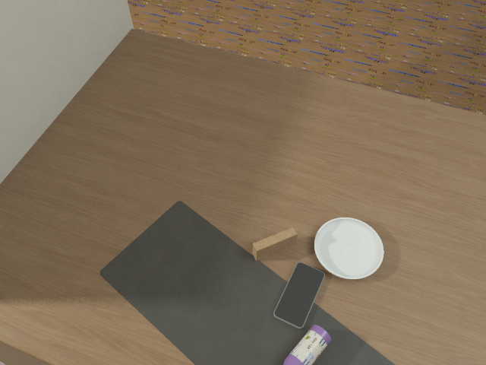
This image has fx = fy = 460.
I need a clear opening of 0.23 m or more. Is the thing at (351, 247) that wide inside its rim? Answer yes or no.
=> No.
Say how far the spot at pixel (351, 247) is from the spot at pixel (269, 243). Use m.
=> Approximately 0.20 m.
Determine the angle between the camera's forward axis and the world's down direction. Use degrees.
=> Approximately 35°.
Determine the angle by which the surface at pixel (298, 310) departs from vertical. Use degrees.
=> Approximately 90°.
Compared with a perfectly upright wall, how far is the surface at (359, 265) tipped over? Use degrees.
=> Approximately 90°.
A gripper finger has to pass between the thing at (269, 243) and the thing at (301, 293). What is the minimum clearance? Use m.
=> Approximately 0.04 m.
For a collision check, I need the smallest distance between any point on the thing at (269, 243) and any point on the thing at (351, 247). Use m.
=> Approximately 0.04 m.
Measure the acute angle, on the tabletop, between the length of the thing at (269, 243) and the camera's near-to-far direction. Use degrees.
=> Approximately 67°.
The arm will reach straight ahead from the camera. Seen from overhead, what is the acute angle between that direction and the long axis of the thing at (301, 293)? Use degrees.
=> Approximately 28°.
